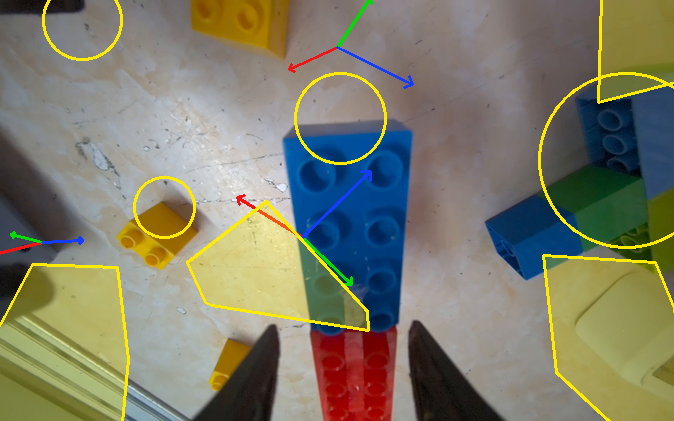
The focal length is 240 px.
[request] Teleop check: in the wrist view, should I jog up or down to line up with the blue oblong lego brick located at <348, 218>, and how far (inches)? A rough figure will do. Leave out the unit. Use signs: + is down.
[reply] -2
